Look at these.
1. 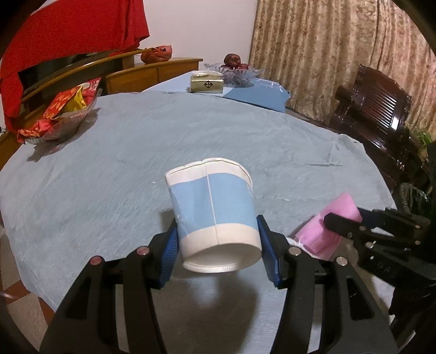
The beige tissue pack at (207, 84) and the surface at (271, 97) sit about 26 cm from each other.
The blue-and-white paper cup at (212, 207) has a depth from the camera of 9 cm.
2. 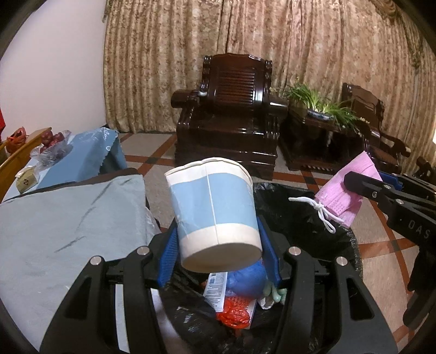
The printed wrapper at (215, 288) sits 25 cm from the camera.
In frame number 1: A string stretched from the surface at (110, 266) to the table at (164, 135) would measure 28 cm.
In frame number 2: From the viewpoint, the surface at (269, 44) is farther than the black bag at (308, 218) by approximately 100 cm.
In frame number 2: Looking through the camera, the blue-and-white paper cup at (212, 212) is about 9 cm away.
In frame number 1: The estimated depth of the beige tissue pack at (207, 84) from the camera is 52 cm.
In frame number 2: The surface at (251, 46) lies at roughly 135 cm from the camera.
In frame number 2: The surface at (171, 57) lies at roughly 155 cm from the camera.
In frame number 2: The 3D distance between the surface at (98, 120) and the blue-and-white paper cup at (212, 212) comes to 261 cm.
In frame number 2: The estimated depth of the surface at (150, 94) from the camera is 181 cm.
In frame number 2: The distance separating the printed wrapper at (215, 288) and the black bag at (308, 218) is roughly 23 cm.
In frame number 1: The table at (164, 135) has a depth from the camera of 31 cm.
